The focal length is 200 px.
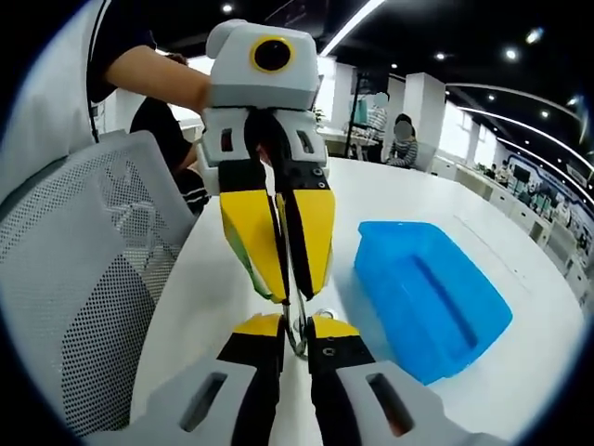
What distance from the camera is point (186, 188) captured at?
79.6cm

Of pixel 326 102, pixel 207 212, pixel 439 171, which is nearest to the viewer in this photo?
pixel 207 212

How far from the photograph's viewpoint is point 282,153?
0.106m

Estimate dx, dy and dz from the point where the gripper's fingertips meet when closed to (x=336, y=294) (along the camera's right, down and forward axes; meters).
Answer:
(0.033, 0.003, 0.054)

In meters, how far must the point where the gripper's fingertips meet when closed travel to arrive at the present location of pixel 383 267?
0.078

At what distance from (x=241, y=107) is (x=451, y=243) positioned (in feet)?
0.836

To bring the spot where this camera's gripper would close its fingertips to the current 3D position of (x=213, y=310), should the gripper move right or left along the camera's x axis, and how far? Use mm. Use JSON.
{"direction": "left", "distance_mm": 77}

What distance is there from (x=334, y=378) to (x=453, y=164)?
345.1cm

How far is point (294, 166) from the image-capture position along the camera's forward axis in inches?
3.97

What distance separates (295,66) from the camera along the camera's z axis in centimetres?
10.0

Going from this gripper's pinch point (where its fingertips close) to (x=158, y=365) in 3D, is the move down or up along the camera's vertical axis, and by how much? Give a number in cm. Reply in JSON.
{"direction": "down", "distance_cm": 4.2}

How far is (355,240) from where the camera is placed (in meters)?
0.261

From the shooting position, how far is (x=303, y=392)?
9.8 centimetres

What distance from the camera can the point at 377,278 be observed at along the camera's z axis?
6.37 inches

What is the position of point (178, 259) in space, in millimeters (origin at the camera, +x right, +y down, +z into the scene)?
(-136, 37, 192)

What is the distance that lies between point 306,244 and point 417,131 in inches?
174.29

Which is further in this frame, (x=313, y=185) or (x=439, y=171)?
(x=439, y=171)

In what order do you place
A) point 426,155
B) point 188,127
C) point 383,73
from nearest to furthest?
1. point 383,73
2. point 426,155
3. point 188,127

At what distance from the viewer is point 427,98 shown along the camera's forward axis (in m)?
2.761

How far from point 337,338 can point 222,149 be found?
0.114m

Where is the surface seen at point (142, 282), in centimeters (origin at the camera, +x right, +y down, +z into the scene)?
(-18.6, 6.6, 17.3)

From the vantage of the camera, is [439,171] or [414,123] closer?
[439,171]

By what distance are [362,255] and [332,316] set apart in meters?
0.070

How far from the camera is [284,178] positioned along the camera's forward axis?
9.7cm

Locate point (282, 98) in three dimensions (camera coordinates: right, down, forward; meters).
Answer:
(-0.011, -0.092, 0.118)

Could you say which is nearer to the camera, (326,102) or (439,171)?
(439,171)

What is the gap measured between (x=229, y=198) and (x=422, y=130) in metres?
4.535
